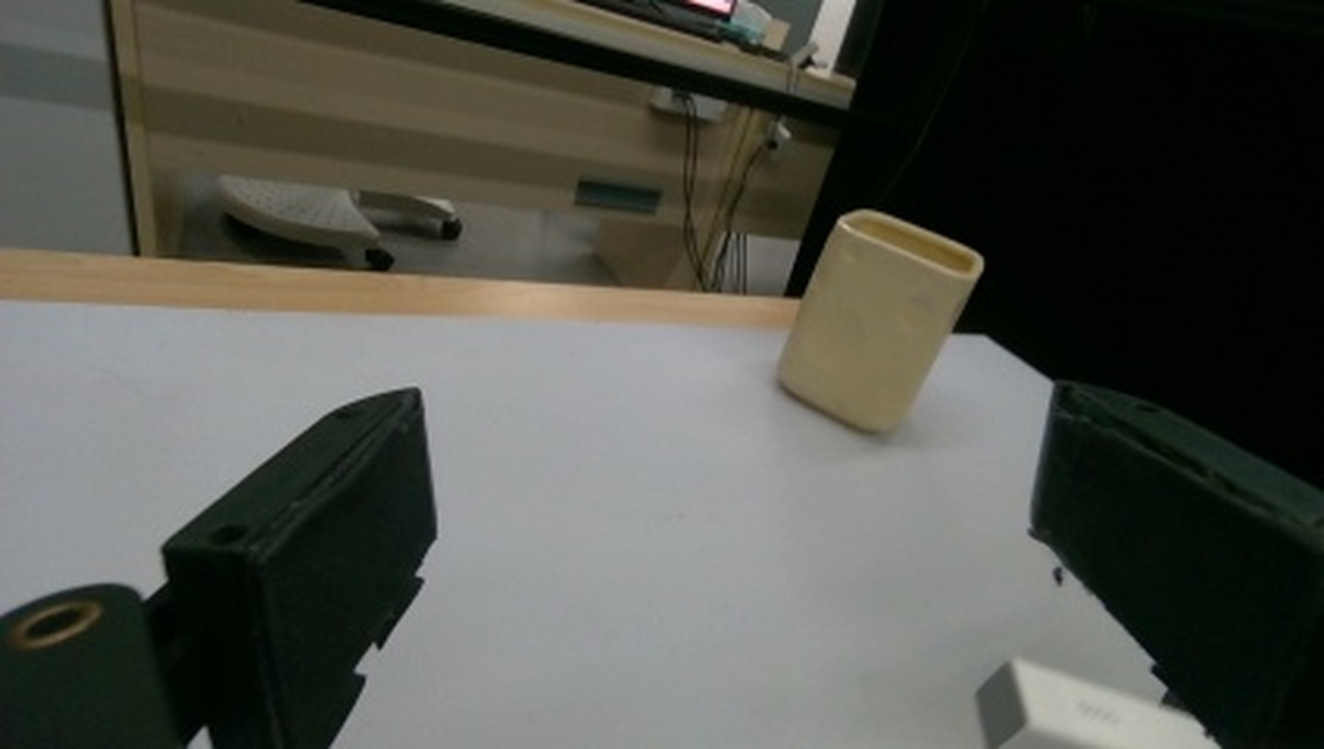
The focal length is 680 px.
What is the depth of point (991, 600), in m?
0.307
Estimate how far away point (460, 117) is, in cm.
133.2
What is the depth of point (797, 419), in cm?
40.2
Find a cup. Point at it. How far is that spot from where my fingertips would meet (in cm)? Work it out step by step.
Where the fingertips would meet: pixel (720, 419), depth ≈ 11.4 cm
Cup: pixel (894, 279), depth ≈ 36.2 cm
Ahead = object depth - fingertip depth = 36.2 - 11.4 = 24.8 cm
Right of the fingertips ≈ 11.4 cm
Down from the fingertips ≈ -5.9 cm
Straight-line distance = √(ahead² + right² + down²) = √(24.8² + 11.4² + (-5.9)²) = 27.9 cm
